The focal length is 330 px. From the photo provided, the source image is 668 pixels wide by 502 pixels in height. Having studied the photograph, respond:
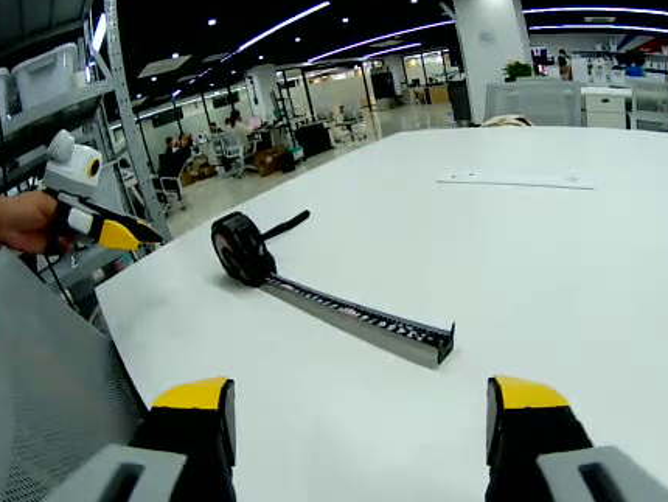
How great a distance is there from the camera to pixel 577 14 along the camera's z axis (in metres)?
3.75

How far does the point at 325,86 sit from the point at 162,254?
17.989 ft

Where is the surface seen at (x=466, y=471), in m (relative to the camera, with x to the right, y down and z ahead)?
(0.070, 0.126, 0.143)

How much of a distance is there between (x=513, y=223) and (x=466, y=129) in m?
0.78

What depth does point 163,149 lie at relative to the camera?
17.007 ft

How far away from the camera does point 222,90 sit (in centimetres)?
545.5

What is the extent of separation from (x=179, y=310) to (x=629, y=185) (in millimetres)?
700

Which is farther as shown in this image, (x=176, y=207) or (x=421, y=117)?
(x=421, y=117)

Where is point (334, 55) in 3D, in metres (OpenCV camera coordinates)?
(-0.047, -3.507, 5.187)

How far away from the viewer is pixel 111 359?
1.073 feet

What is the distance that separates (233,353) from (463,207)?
14.38 inches

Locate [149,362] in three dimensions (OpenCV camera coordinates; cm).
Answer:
(-20.1, 12.3, 30.3)

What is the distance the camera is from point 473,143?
80.3cm

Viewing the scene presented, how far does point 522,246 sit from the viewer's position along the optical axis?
32.4cm

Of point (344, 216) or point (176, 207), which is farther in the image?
point (176, 207)

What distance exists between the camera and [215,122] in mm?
5494

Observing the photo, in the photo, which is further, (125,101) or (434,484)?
(125,101)

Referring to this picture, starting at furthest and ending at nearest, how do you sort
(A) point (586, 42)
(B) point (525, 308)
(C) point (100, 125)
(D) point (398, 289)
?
(A) point (586, 42) > (C) point (100, 125) > (D) point (398, 289) > (B) point (525, 308)

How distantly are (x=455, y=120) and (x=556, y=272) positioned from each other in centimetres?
553.7

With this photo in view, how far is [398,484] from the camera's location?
5.92 inches

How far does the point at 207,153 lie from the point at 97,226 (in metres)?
5.89

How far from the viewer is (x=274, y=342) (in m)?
0.30

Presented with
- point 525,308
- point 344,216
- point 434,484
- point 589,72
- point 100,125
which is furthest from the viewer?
point 589,72
